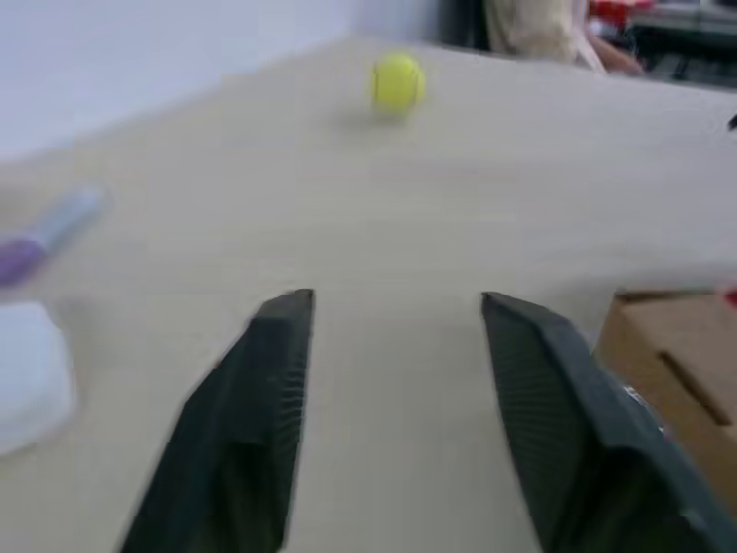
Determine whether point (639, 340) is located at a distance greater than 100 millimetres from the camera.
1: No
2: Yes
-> 2
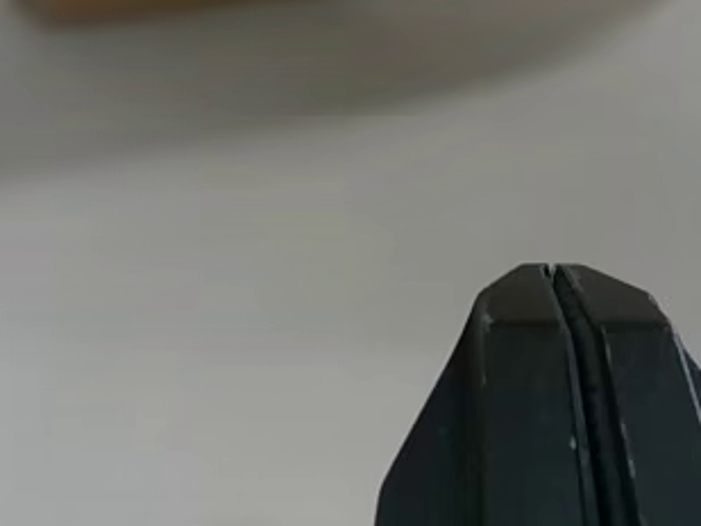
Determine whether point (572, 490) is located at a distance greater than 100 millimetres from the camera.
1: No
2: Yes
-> 1
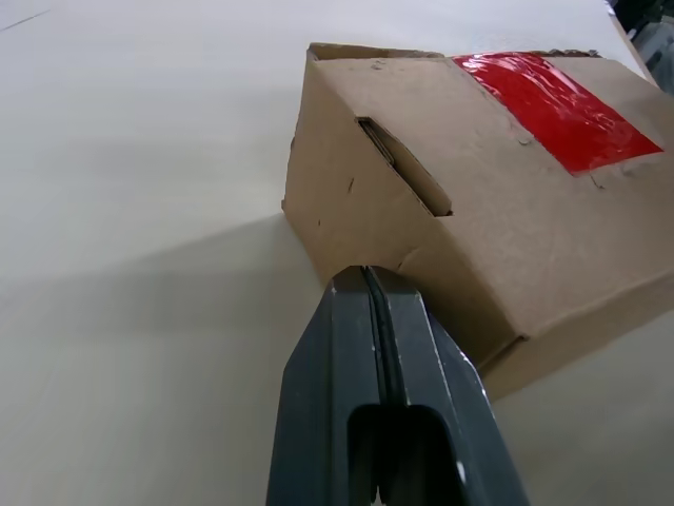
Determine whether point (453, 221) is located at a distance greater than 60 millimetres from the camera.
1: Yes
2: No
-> 1
